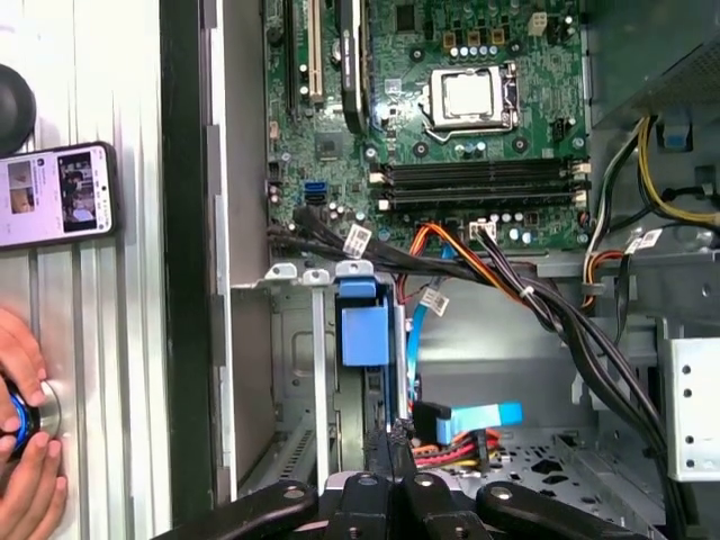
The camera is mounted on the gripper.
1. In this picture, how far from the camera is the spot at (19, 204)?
~37.0 centimeters
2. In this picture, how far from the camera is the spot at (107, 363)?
~37.6 centimeters
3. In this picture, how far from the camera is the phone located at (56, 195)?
~36.6 centimeters
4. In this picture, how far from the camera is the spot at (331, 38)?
~34.5 centimeters
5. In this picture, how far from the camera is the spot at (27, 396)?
~35.2 centimeters
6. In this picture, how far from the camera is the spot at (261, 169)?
~33.5 centimeters
